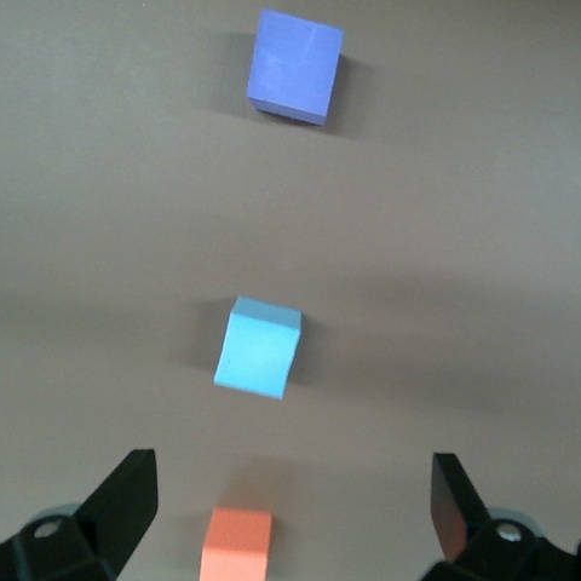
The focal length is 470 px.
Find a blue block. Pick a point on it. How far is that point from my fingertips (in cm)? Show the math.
Where the fingertips would meet: at (299, 462), depth: about 16.4 cm
Blue block: at (295, 49), depth: about 33.4 cm
Forward = object depth - fingertip depth = 33.4 - 16.4 = 17.0 cm
Right of the fingertips: about -1.4 cm
Down from the fingertips: about -23.4 cm
Straight-line distance = sqrt(forward^2 + right^2 + down^2) = sqrt(17.0^2 + (-1.4)^2 + (-23.4)^2) = 29.0 cm
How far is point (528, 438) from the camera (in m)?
0.485
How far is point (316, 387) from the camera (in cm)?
45.8
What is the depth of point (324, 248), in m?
0.427
